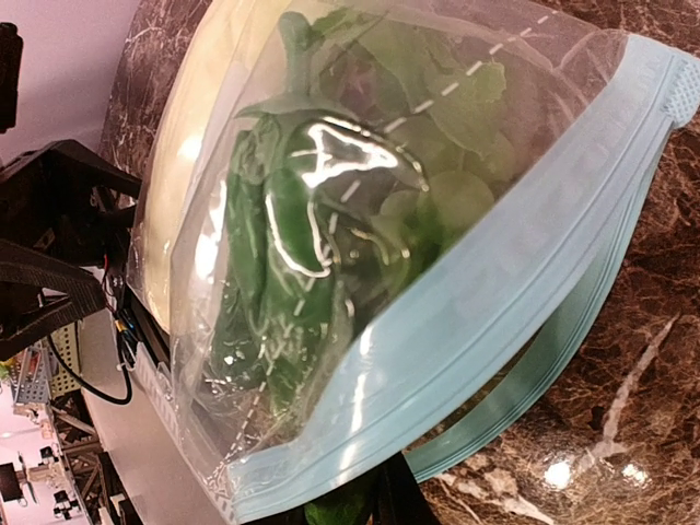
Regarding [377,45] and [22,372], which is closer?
[377,45]

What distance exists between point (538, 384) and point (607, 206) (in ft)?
0.198

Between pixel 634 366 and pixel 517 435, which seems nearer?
pixel 634 366

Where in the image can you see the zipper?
(514, 275)

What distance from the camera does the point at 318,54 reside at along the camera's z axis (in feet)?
0.462

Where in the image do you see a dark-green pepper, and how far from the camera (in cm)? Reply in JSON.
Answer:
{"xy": [286, 252], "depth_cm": 11.7}

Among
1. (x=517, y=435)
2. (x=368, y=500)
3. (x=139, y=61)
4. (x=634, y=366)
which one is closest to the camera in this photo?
(x=368, y=500)

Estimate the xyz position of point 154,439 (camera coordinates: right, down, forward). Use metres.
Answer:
(-0.203, 0.193, 0.345)

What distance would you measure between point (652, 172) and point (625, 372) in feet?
0.198

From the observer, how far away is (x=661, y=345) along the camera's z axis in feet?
0.265

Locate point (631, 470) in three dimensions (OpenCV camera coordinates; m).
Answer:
(0.095, 0.068, 0.083)

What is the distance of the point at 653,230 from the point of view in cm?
8.2

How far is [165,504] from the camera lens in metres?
0.360

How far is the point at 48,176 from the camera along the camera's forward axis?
16.7 cm

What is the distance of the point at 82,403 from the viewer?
296.8 centimetres

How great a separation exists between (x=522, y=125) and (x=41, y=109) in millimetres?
609

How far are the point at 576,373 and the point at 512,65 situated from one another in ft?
0.333

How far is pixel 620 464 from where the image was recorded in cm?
8.6

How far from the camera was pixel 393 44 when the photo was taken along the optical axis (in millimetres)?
125
